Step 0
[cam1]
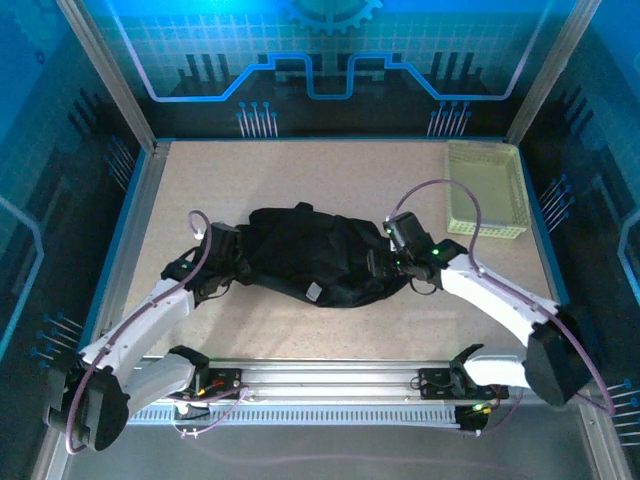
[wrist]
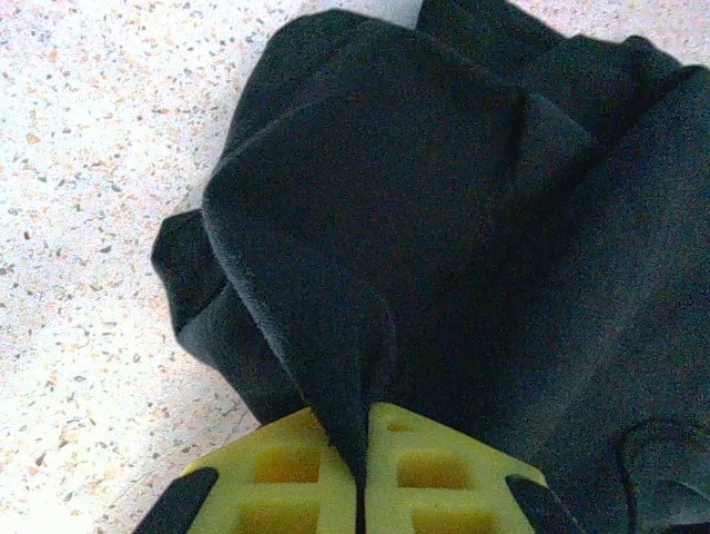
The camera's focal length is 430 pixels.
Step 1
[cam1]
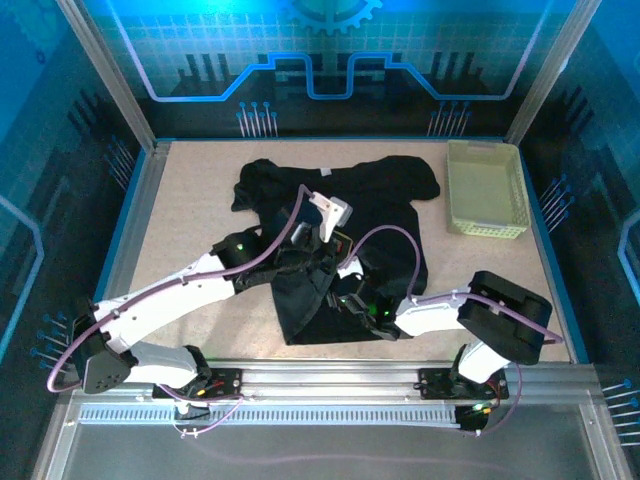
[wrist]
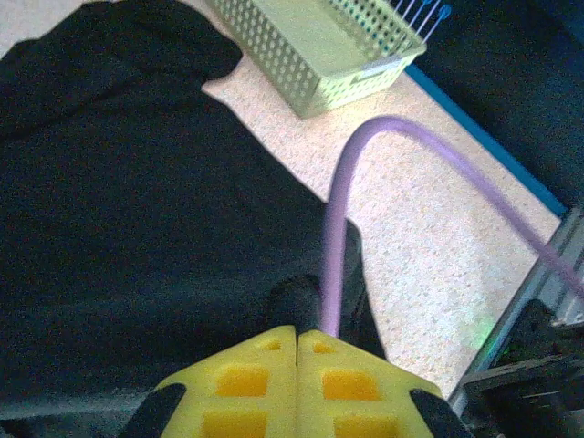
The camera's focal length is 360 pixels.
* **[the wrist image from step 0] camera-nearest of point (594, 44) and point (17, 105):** point (17, 105)
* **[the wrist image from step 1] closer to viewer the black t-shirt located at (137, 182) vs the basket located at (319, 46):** the black t-shirt
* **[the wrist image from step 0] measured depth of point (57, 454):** 16.2 centimeters
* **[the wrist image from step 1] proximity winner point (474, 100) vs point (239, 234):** point (239, 234)
